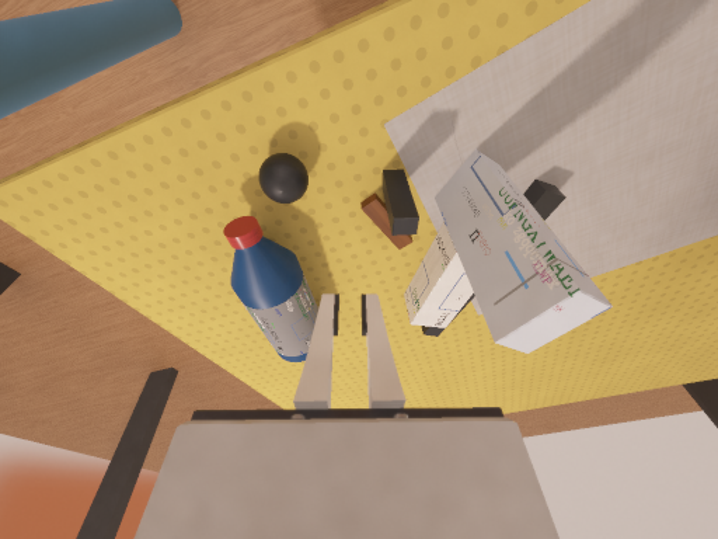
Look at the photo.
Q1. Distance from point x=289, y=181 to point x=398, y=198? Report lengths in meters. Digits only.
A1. 0.08

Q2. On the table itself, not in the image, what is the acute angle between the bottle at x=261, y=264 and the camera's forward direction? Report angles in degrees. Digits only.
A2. 6

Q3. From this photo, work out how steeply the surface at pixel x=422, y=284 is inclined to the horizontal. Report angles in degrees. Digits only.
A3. 90

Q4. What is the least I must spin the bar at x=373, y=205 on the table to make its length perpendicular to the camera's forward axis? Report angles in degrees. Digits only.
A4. 53

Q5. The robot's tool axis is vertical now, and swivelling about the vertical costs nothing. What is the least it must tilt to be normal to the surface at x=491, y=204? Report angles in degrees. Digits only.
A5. 90

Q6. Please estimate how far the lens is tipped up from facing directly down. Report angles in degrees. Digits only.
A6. 46

